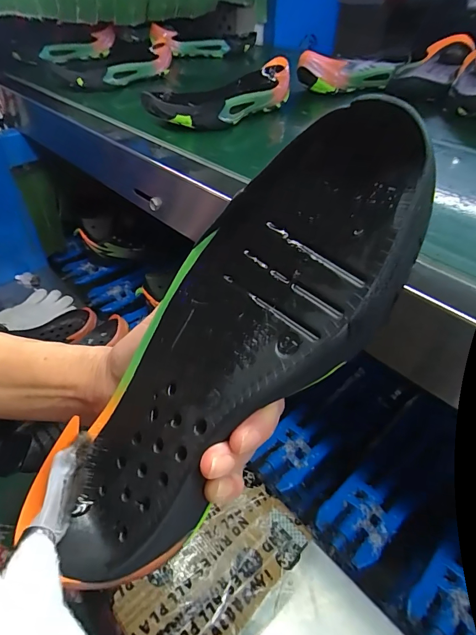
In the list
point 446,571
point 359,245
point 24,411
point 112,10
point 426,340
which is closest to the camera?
point 359,245

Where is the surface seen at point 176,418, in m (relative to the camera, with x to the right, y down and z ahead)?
(-0.033, 0.054, 0.199)

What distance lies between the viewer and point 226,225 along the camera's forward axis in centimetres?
20.7

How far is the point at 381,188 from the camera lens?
0.524 feet

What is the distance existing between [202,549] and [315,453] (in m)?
0.237

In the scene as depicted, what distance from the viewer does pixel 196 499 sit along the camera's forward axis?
0.179 m

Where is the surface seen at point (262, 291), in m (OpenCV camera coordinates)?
(0.013, -0.014, 0.199)

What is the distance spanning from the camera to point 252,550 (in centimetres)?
48.3

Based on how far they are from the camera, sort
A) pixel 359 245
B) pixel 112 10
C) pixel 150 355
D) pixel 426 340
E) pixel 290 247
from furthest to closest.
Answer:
1. pixel 112 10
2. pixel 426 340
3. pixel 150 355
4. pixel 290 247
5. pixel 359 245

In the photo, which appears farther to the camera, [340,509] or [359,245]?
[340,509]

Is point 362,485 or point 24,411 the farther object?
point 362,485

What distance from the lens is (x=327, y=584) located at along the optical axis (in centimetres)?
46.0

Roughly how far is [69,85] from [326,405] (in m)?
0.773

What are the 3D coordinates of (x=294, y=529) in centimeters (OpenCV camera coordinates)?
(7.5, 28.5, 49.9)

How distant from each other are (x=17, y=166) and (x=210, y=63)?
50.7 cm

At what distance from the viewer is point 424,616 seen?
18.19 inches

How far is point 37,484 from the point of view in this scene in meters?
0.186

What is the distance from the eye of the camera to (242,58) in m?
0.948

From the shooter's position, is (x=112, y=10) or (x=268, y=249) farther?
(x=112, y=10)

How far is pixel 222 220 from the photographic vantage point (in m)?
0.206

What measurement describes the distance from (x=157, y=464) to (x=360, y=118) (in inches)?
7.38

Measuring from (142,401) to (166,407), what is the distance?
1.8 centimetres

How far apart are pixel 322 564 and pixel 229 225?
46.7 cm
